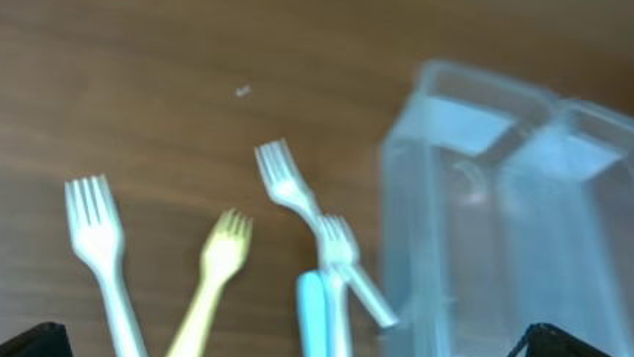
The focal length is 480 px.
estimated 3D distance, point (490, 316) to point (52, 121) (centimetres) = 38
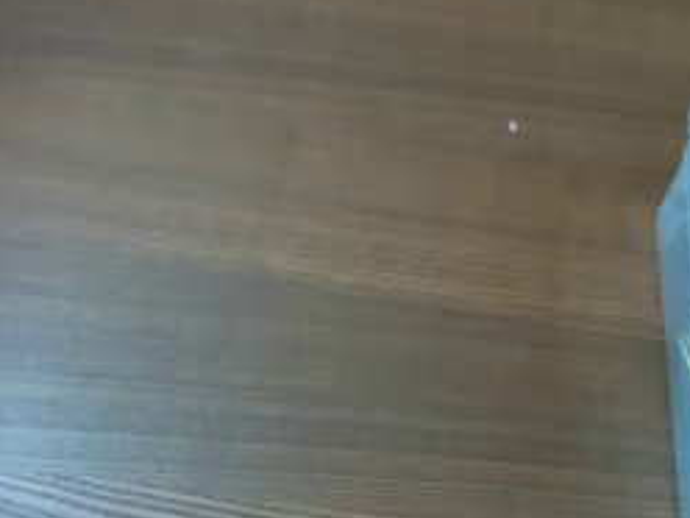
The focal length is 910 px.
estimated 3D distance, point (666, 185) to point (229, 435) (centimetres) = 29
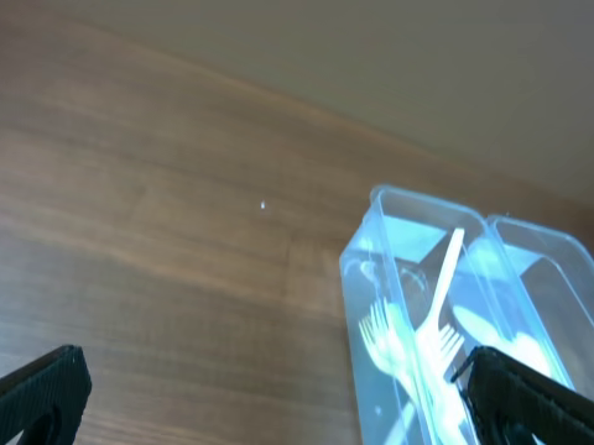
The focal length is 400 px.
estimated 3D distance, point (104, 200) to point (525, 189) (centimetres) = 68
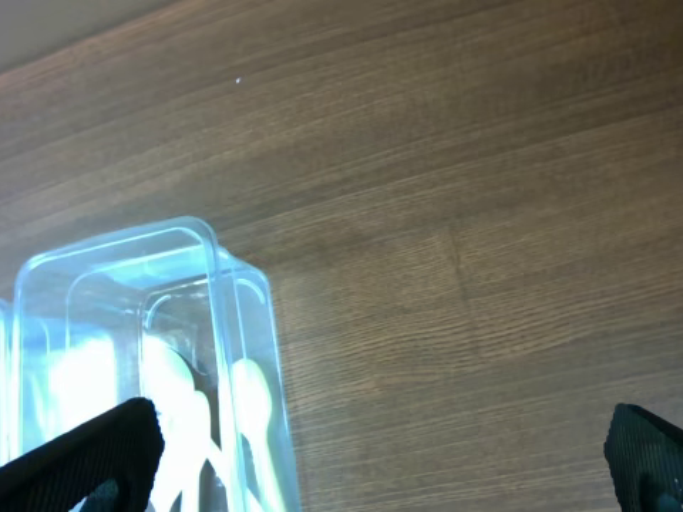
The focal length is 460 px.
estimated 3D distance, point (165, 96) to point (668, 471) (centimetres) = 44
